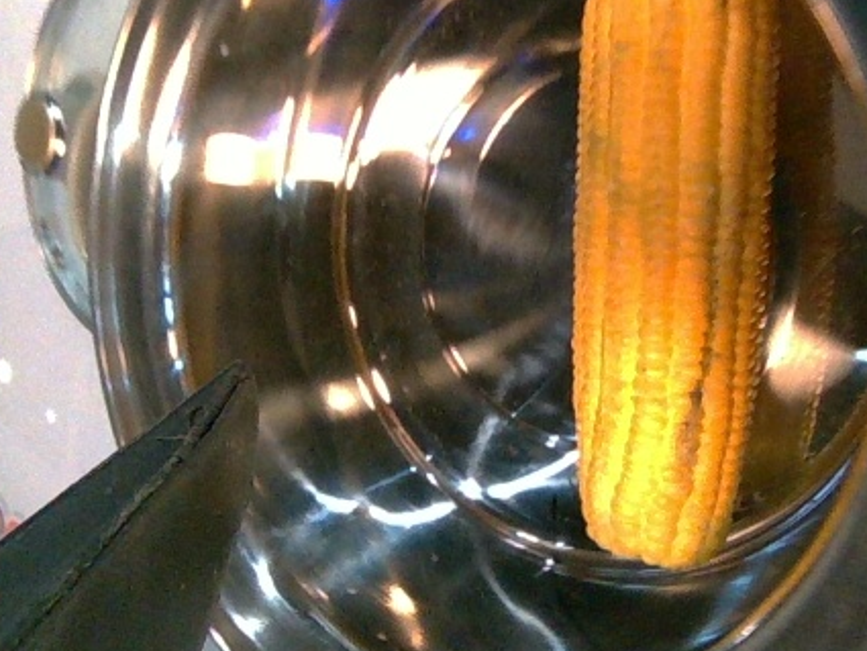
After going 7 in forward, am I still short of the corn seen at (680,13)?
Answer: No
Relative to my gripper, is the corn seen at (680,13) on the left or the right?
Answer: right
